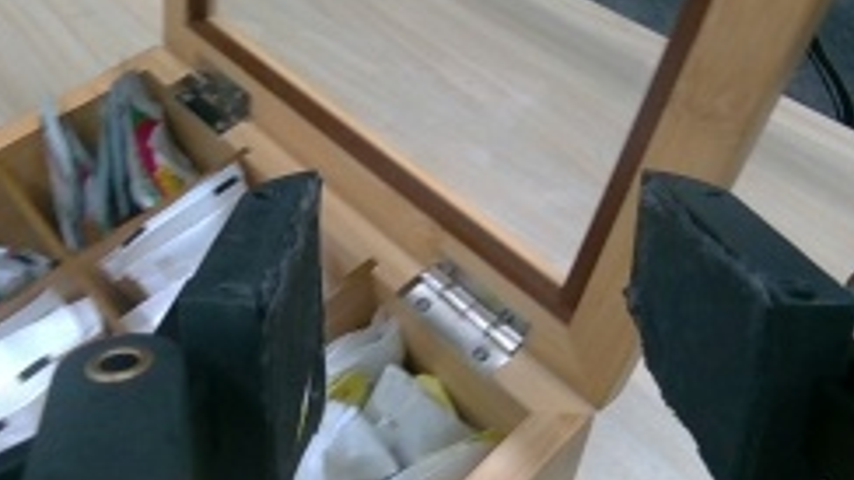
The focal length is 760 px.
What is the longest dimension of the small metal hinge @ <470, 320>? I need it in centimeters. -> About 3.7 cm
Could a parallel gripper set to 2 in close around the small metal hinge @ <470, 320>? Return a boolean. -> True
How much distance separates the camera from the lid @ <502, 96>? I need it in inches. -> About 8.4 in
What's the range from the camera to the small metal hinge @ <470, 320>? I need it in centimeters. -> About 22.6 cm
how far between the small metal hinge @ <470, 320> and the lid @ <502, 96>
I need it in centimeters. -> About 6.7 cm
